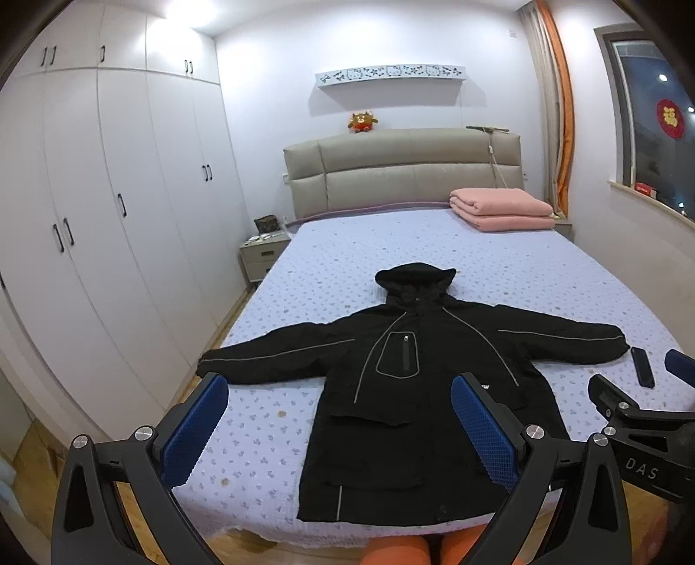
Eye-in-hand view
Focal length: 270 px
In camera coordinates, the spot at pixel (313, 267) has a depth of 1.27 m.
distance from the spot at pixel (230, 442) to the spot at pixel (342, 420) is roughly 0.28 m
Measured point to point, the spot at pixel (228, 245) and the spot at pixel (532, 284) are 2.06 m apart.
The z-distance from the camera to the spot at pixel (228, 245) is 2.01 m.
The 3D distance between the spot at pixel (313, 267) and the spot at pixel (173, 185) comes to 1.07 m.
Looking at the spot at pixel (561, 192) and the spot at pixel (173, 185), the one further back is the spot at pixel (561, 192).
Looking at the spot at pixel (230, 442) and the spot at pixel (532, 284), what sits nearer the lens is the spot at pixel (230, 442).
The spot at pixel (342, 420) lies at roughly 0.53 m from the camera.
